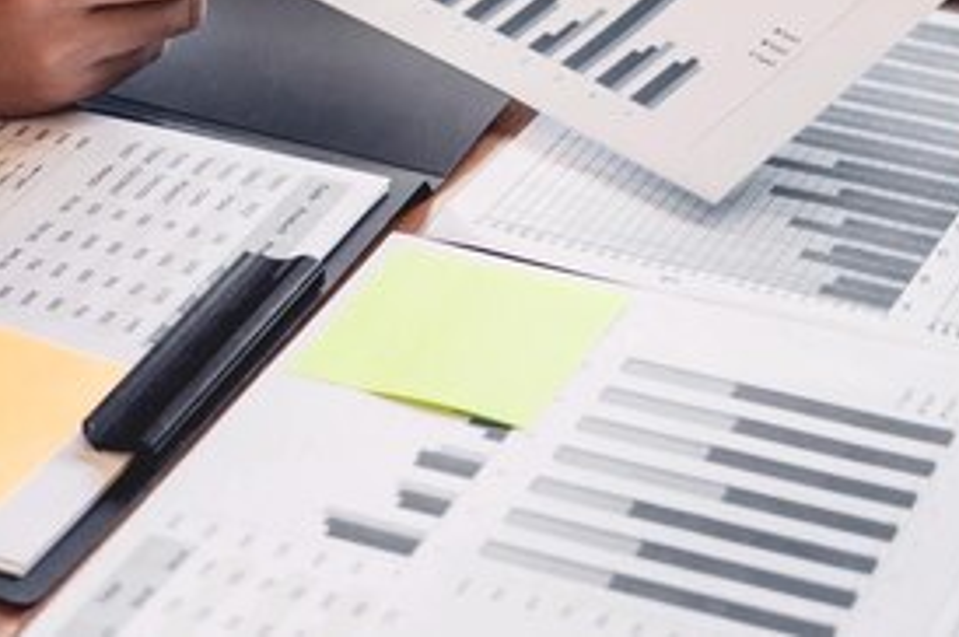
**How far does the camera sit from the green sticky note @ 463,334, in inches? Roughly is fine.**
40 in

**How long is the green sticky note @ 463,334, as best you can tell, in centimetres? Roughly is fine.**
8 cm

